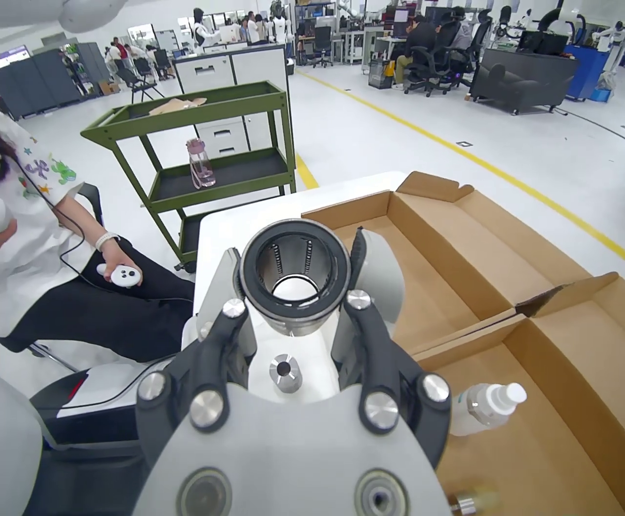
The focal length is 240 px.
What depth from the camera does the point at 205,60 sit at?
130.9 centimetres

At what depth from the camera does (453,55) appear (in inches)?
126.17

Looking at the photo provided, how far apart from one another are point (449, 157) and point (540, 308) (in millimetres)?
2166

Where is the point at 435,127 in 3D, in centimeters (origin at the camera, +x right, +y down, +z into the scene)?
(146.8, -131.7, 248.5)

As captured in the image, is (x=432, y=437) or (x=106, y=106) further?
(x=106, y=106)

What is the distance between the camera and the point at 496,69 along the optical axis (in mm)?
2664

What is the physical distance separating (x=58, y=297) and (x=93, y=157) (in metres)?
3.060

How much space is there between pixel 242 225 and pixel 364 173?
1580mm

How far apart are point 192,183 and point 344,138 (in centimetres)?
189.1

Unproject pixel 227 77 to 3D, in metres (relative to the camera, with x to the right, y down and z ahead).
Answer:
(-0.451, -1.026, 1.388)

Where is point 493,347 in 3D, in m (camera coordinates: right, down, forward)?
(0.276, 0.145, 0.318)

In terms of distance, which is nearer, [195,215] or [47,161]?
[47,161]

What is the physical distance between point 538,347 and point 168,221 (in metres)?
1.910

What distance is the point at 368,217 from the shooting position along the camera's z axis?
539mm

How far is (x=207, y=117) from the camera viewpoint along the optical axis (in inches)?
32.12

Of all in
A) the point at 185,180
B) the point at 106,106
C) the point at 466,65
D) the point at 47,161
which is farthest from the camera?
the point at 106,106

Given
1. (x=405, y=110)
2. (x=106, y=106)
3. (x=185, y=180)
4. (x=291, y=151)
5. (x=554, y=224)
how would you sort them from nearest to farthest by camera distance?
1. (x=291, y=151)
2. (x=185, y=180)
3. (x=554, y=224)
4. (x=405, y=110)
5. (x=106, y=106)

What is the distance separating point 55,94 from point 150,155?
18.378 ft

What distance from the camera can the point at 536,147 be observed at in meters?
1.993

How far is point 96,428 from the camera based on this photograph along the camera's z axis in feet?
1.751

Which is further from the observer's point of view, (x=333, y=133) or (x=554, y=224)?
(x=333, y=133)

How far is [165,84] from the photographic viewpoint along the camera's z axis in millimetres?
4028

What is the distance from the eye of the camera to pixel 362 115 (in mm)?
2926
